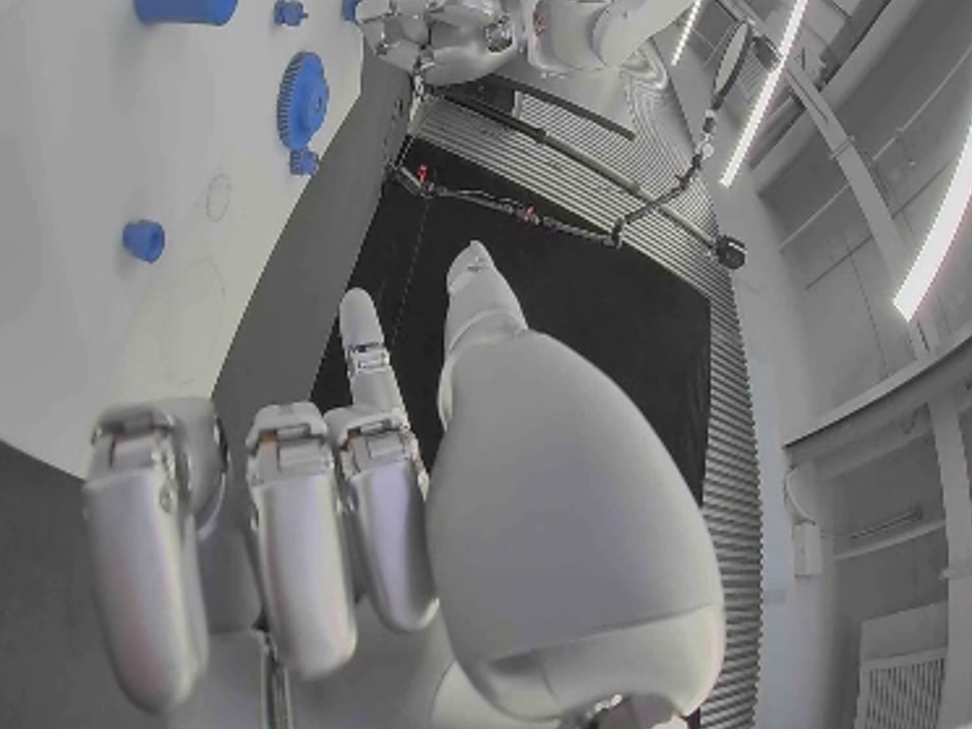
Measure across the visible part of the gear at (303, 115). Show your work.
Real size ~ 8.2 cm
Endpoints: (303, 53), (303, 176)
Size in the image = 176 - 53 = 123 px
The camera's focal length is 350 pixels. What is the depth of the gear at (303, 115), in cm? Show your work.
Distance = focal length * real size / size in the image = 350 * 8.2 / 123 = 23.3 cm
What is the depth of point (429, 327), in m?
0.865
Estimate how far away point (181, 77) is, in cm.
10.7
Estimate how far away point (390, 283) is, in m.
0.877
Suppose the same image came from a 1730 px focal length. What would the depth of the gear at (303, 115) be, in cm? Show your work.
Distance = focal length * real size / size in the image = 1730 * 8.2 / 123 = 115.3 cm
